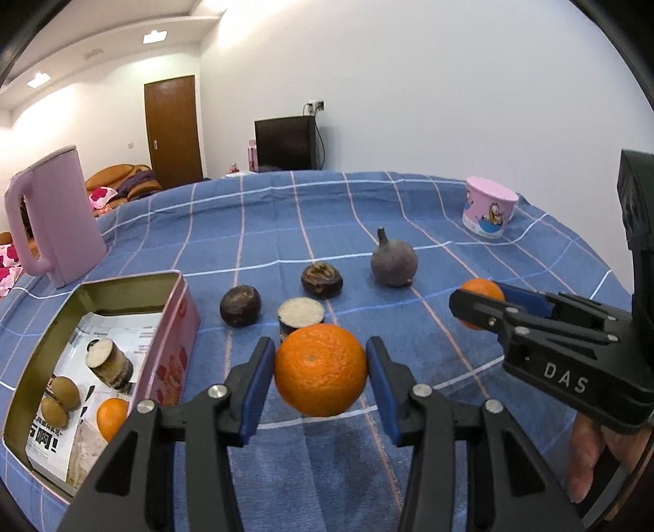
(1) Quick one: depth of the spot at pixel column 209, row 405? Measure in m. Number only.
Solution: 0.067
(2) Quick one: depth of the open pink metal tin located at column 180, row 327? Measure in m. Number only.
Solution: 0.164
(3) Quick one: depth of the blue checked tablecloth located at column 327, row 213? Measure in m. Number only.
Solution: 0.390
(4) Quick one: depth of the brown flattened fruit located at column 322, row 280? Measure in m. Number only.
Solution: 0.229
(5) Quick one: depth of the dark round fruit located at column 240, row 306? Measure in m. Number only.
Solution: 0.195
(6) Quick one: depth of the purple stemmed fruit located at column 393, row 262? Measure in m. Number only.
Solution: 0.228
